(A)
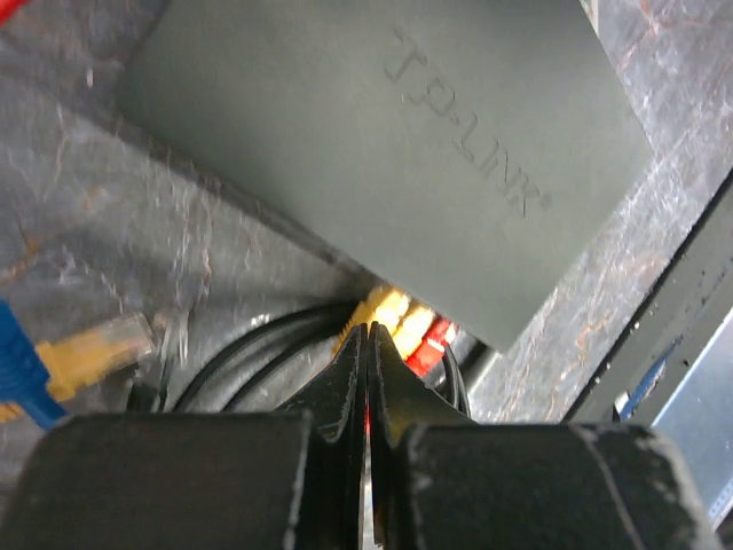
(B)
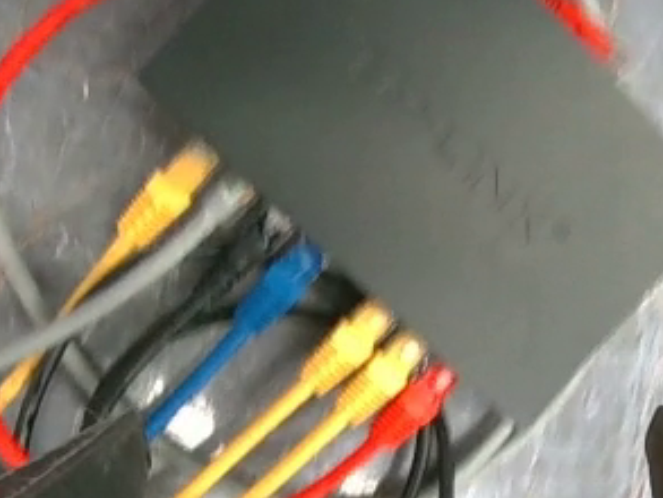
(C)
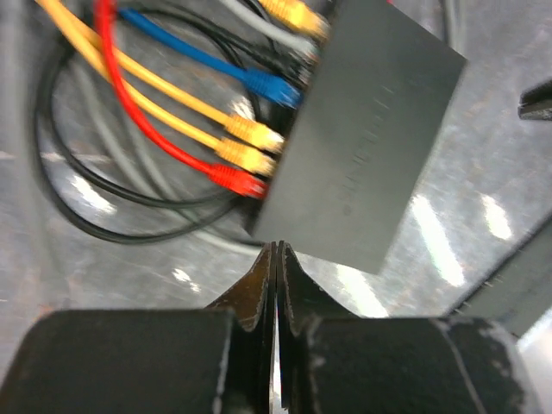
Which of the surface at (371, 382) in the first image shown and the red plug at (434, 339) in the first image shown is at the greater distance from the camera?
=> the red plug at (434, 339) in the first image shown
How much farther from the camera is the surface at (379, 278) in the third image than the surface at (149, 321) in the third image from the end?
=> 6.2 inches
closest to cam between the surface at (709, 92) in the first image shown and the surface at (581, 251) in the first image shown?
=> the surface at (581, 251) in the first image shown
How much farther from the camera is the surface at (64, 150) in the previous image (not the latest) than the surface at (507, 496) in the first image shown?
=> 10.3 inches
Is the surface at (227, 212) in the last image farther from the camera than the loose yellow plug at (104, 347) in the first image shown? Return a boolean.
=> true
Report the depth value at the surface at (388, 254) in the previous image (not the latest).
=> about 10.8 inches
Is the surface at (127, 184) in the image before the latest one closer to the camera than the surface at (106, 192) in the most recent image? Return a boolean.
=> false
